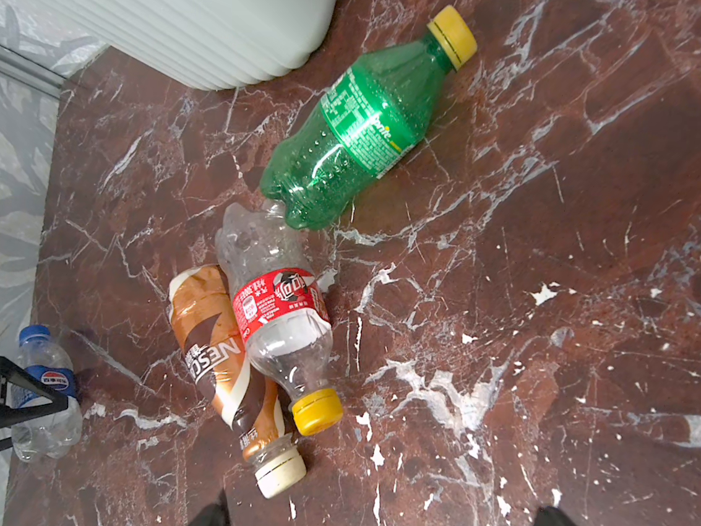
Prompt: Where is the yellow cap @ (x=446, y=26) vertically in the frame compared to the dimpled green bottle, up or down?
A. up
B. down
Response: A

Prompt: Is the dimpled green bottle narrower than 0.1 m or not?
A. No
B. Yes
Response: B

